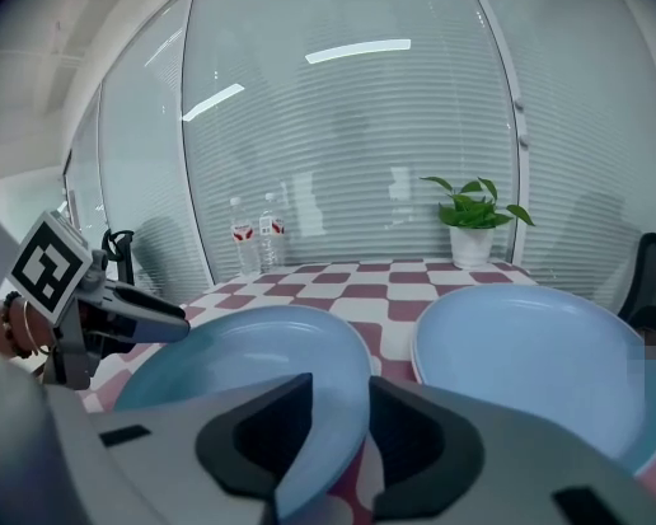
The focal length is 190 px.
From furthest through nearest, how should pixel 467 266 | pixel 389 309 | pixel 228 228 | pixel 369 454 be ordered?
pixel 228 228, pixel 467 266, pixel 389 309, pixel 369 454

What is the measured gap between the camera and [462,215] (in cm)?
35.0

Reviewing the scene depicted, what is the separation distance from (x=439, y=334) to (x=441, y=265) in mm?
311

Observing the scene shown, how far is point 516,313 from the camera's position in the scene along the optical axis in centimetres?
16.9

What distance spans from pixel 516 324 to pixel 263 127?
2.424 feet

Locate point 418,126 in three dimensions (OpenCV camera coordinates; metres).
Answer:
(0.226, -0.361, 0.421)

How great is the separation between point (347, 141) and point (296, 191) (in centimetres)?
20.0

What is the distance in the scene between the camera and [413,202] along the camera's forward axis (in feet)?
1.583

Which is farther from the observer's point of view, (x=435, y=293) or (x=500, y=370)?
(x=435, y=293)

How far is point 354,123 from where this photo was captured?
46.3 cm

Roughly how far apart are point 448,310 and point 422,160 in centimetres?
42.6

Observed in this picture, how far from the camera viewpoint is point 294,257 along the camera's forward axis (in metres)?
0.626

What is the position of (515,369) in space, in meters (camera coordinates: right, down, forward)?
(0.174, 0.095, 0.114)

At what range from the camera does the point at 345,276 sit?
44.0cm

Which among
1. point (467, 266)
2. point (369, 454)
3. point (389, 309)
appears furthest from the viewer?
point (467, 266)

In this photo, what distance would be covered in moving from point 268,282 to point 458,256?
457mm

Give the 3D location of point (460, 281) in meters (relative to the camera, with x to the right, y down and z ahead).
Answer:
(0.256, 0.032, 0.320)

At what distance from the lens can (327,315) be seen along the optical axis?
0.626 feet

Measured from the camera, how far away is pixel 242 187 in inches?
23.78

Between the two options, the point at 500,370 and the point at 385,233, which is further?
the point at 385,233

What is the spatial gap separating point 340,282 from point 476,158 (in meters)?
0.487

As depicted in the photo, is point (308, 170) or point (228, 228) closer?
point (308, 170)

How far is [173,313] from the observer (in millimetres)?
207
